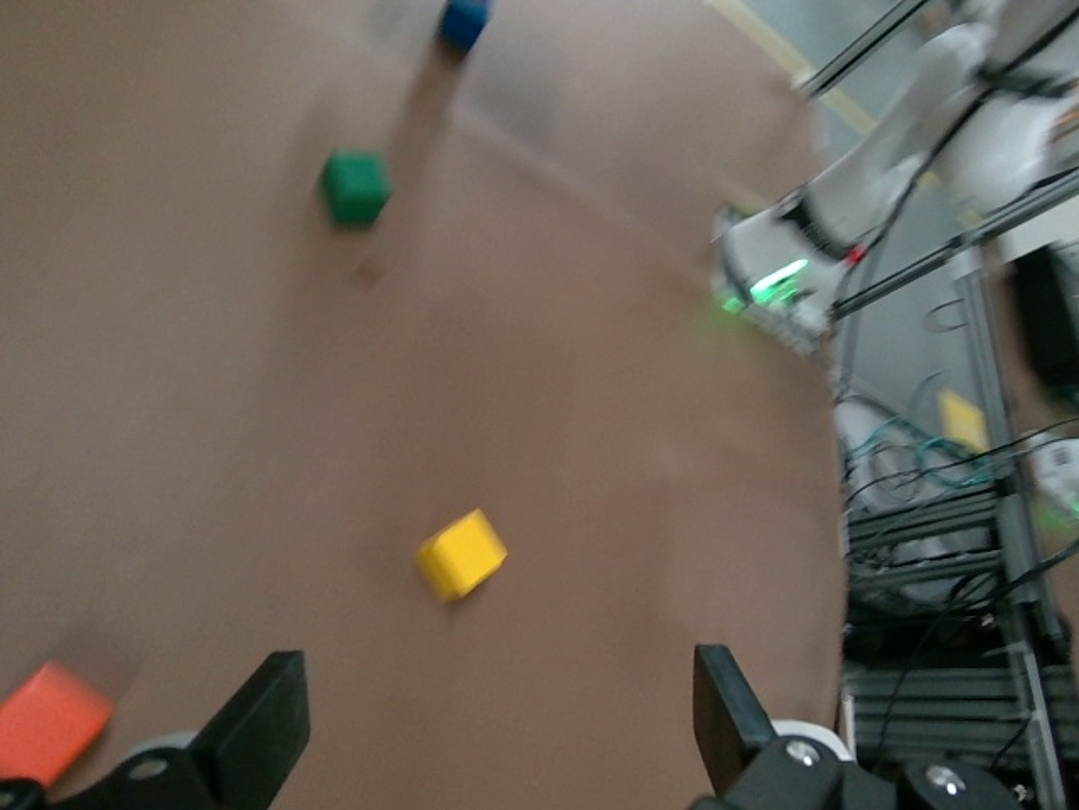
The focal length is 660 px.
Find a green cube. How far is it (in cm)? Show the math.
Position in the image: (358, 186)
Edge pixels: (357, 152), (357, 223)
Apparent size = 223 - 152 = 71 px
True size ≈ 7.1 cm
Distance = focal length * true size / apparent size = 660 * 7.1 / 71 = 66.0 cm
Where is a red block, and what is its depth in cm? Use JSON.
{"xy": [54, 716], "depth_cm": 38.9}
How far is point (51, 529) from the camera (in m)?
0.459
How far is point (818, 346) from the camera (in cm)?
111.8
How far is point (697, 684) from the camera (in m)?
0.143
